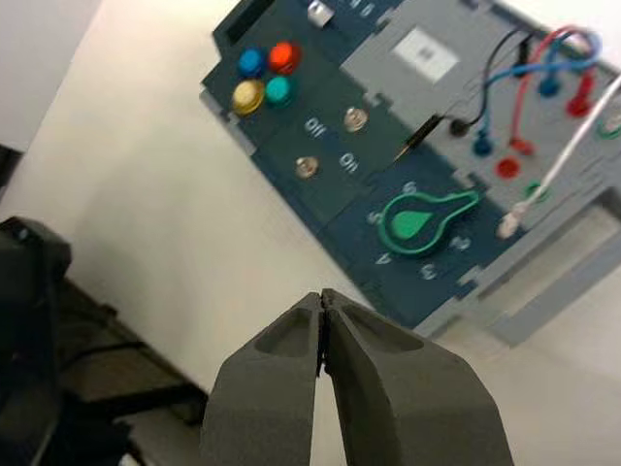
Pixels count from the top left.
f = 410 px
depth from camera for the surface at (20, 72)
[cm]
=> The camera is 61.9 cm from the surface at (20, 72).
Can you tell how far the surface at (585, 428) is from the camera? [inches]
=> Looks like 12.2 in.
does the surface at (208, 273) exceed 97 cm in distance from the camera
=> No.
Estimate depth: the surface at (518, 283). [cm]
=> Close to 34.6 cm.
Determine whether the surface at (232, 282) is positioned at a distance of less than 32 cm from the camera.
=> No.
